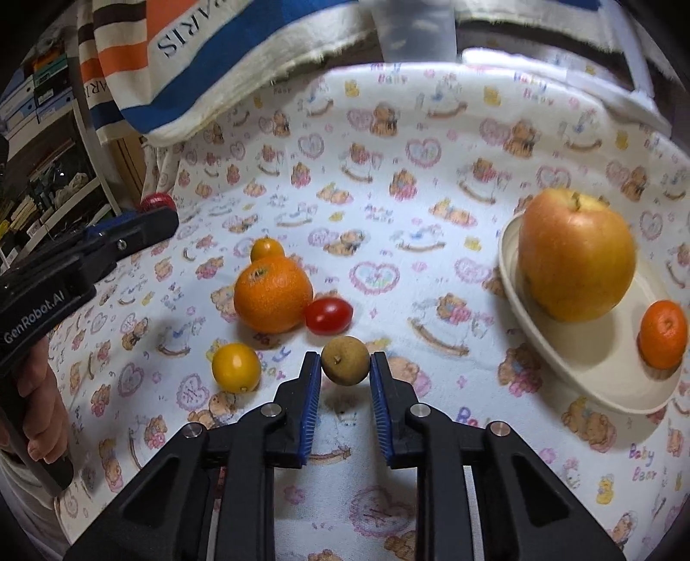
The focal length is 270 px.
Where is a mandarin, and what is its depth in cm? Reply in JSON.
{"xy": [274, 291], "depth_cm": 14.5}
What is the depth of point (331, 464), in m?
0.108
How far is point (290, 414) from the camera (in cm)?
7.7
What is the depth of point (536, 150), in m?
0.165
